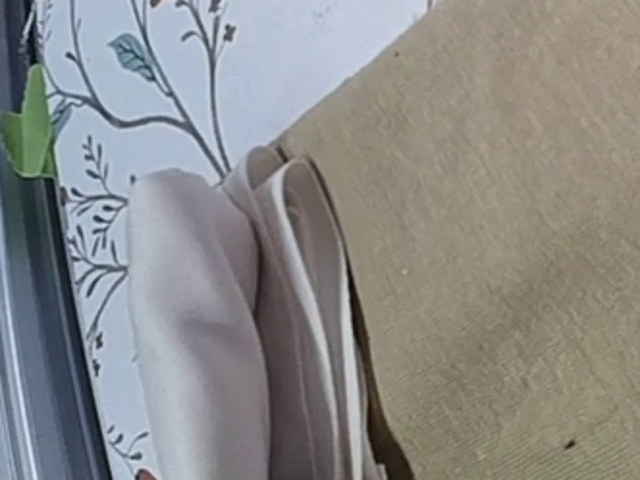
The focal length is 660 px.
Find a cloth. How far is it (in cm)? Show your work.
Location: (255, 392)
Opposite edges: (154, 447), (364, 399)
Size in the image = √((364 − 154)² + (447 − 399)²) = 215 px
Actual size ≈ 2.9 cm
Depth = focal length × actual size ÷ size in the image = 660 × 2.9 ÷ 215 = 8.9 cm
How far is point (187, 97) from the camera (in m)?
0.145
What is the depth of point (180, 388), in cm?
8.3
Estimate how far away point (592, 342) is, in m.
0.064
